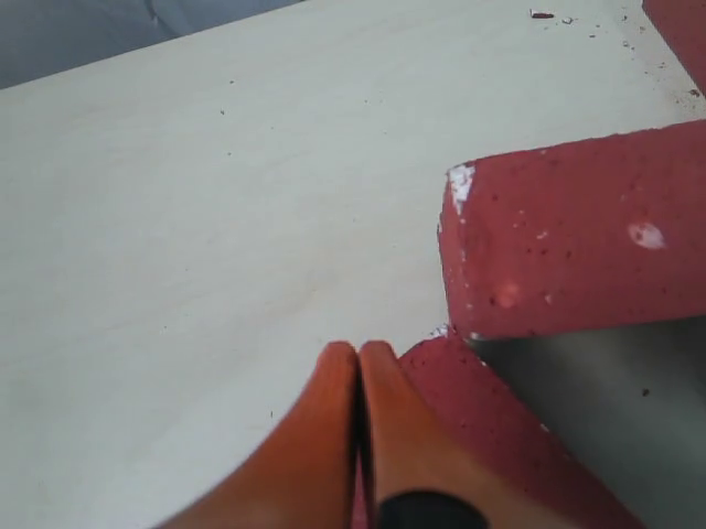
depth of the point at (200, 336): 27.7 centimeters
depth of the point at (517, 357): 24.6 centimeters
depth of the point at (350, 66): 33.7 centimeters
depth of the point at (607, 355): 24.0 centimeters
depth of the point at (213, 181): 31.7 centimeters
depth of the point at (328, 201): 29.9 centimeters
